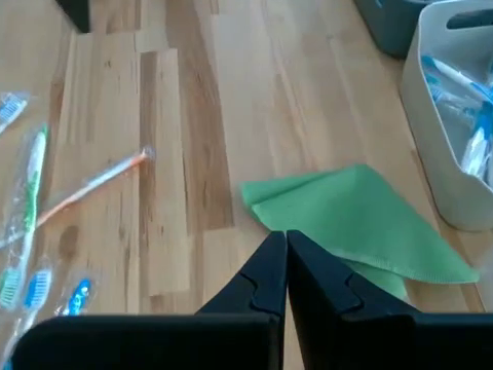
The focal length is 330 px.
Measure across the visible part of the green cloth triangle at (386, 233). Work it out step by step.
Real size: about 16.9 cm
Opposite edges: (282, 179), (476, 280)
Apparent size = sqrt((476 - 282)^2 + (280 - 179)^2) = 219 px
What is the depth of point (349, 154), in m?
0.324
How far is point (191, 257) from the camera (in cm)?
28.9
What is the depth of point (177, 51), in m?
0.388
